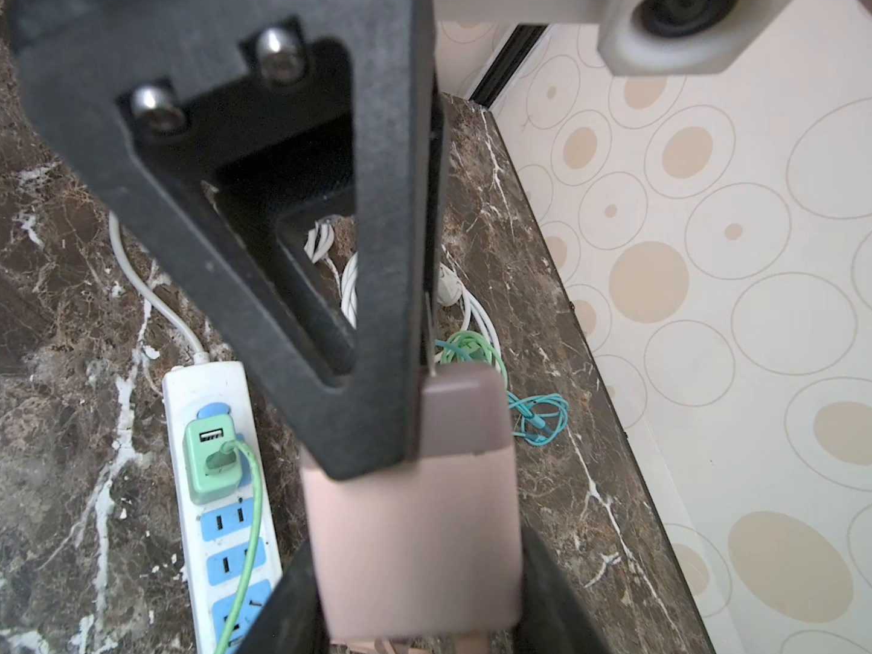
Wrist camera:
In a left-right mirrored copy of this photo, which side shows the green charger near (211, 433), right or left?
right
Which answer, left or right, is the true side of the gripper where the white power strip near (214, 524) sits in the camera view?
left
